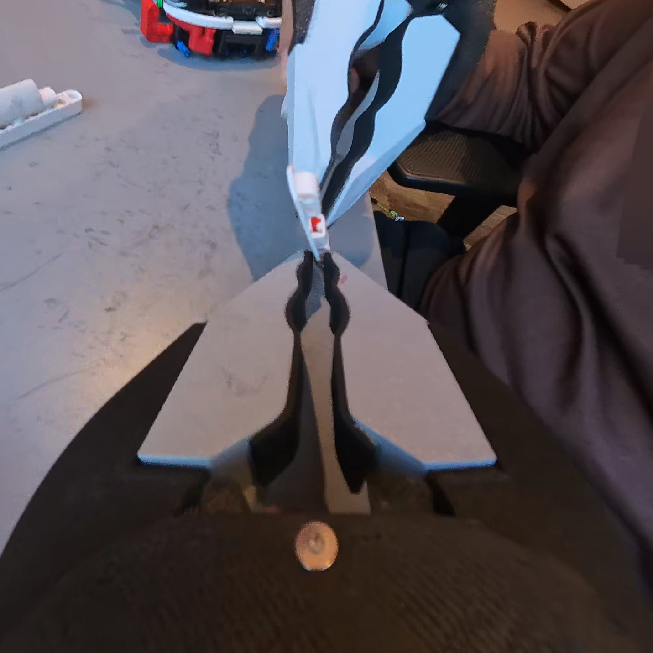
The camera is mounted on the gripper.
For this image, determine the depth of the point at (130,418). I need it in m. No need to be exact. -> Approx. 0.07 m.
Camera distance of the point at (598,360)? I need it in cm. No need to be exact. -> Approx. 24 cm.
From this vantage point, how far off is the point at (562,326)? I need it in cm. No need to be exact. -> Approx. 25 cm.
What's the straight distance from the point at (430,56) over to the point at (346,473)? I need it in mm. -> Approx. 181 mm.
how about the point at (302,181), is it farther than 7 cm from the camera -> Yes.
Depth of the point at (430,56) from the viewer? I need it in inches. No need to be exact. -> Approx. 6 in.
